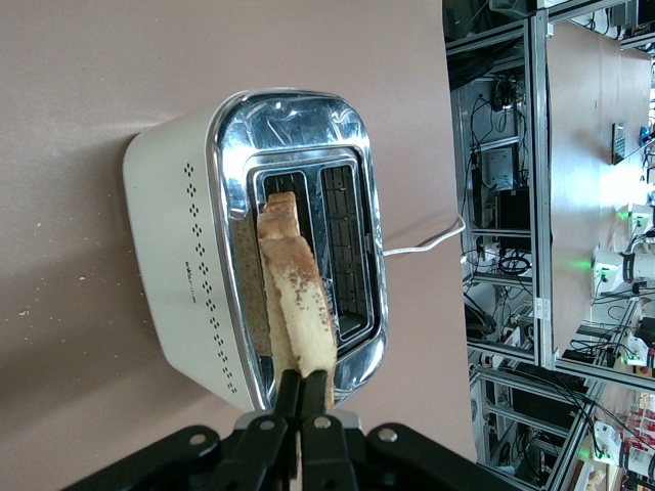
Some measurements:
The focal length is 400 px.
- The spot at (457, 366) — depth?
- 0.853 metres
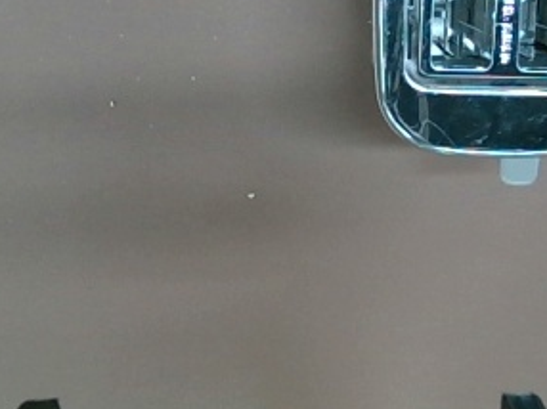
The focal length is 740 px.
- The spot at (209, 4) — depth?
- 0.603 metres
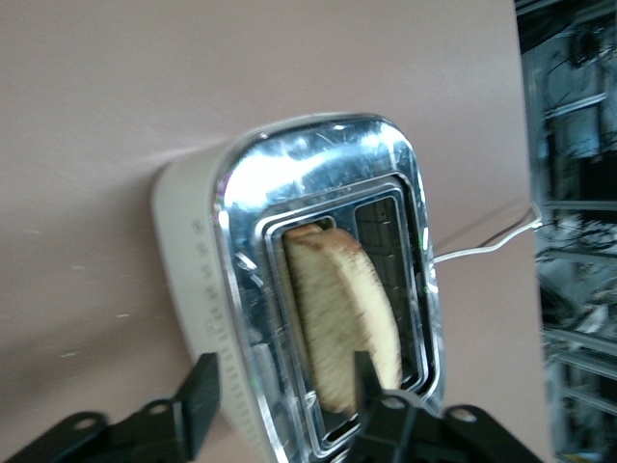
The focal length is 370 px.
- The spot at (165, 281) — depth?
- 0.335 metres
